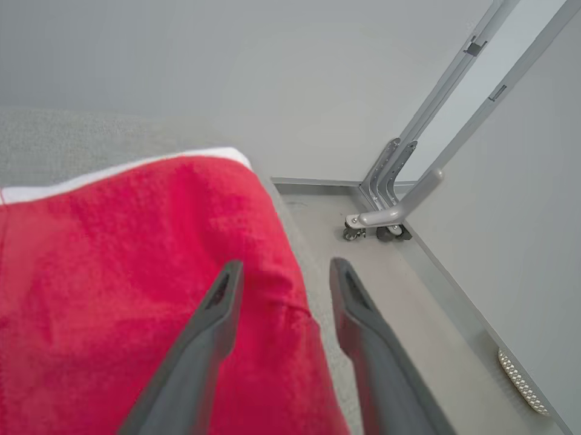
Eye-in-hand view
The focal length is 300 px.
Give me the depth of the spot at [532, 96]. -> 0.436 meters
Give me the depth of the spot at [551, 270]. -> 0.437 meters
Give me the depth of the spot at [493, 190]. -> 0.487 meters
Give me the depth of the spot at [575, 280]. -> 0.420 meters
